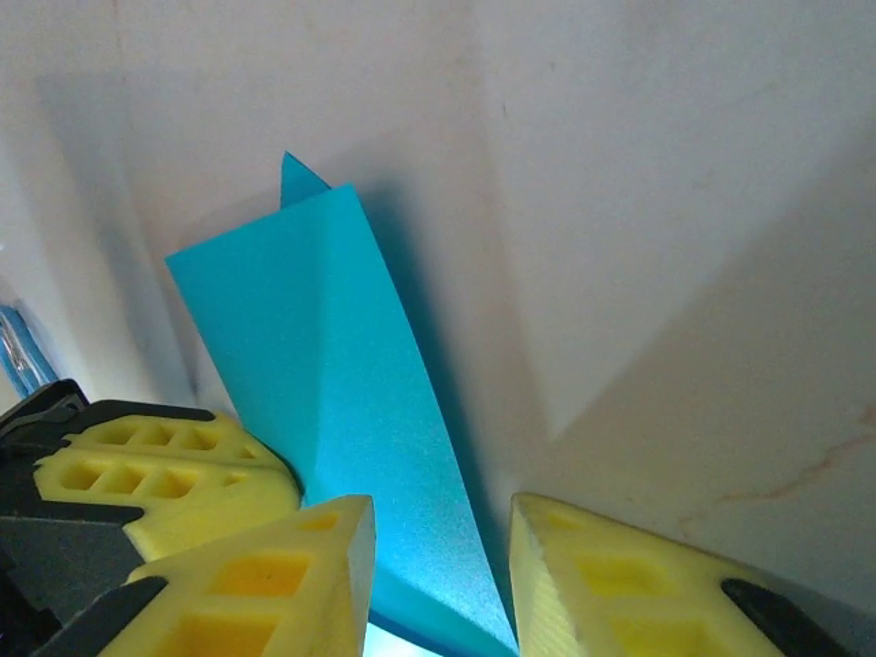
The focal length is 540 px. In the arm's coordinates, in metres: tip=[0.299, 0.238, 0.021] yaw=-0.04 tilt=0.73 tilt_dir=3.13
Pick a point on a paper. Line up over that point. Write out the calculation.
Paper: at (315, 342)
Going straight down, the gripper lands at: (464, 502)
Gap right in the image ≈ -0.040 m
Gap up in the image ≈ 0.018 m
Image right, in the arm's axes = (cos(yaw), sin(yaw)) = (cos(-0.04), sin(-0.04)) = (0.999, -0.040)
Image up, in the arm's axes = (-sin(yaw), cos(yaw)) = (0.040, 0.999)
Move = gap right · image right + gap up · image up = -0.040 · (0.999, -0.040) + 0.018 · (0.040, 0.999) = (-0.039, 0.020) m
Target = tip + move = (0.299, 0.238) + (-0.039, 0.020) = (0.260, 0.258) m
Distance to move = √((-0.039)² + 0.020²) = 0.044 m
Already lined up (within 0.02 m)? 0.044 ≥ 0.02, so no
